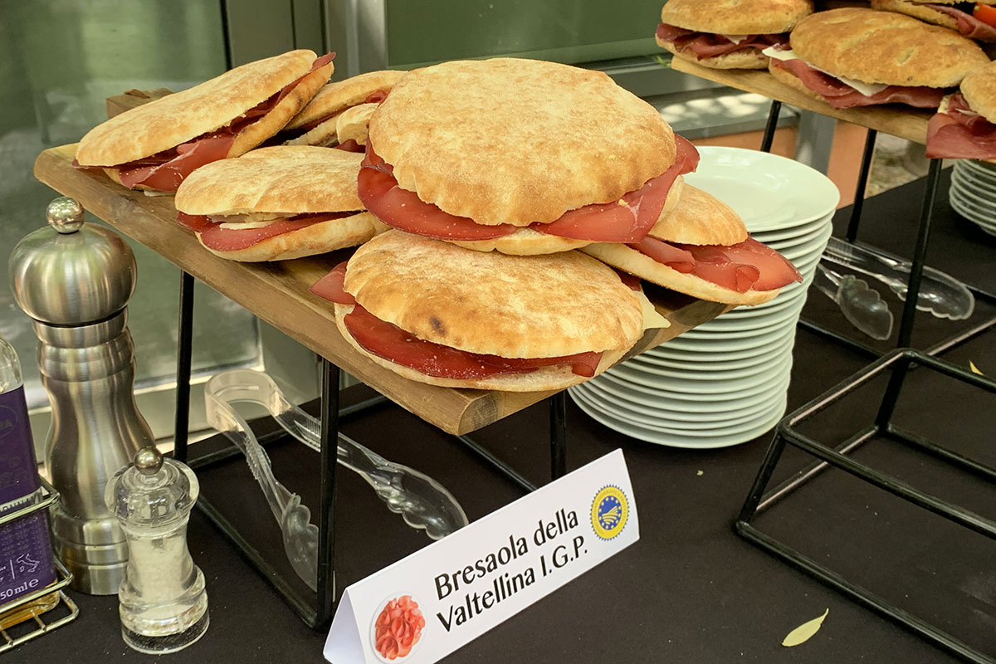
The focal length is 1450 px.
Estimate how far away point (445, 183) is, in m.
0.659
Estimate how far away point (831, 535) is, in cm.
86.7
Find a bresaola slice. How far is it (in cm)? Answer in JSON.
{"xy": [569, 225], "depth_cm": 66.4}
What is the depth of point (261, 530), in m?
0.852
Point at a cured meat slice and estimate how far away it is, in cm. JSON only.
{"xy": [441, 353], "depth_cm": 64.1}
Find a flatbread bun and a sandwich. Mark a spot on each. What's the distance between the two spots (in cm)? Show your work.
Flatbread bun: at (519, 139), depth ≈ 67.2 cm
Sandwich: at (484, 313), depth ≈ 63.1 cm
Difference in the image plane ≈ 8.3 cm
Depth difference = 67.2 - 63.1 = 4.1 cm
Straight-line distance = √(difference in the image plane² + depth difference²) = √(8.3² + 4.1²) = 9.3 cm
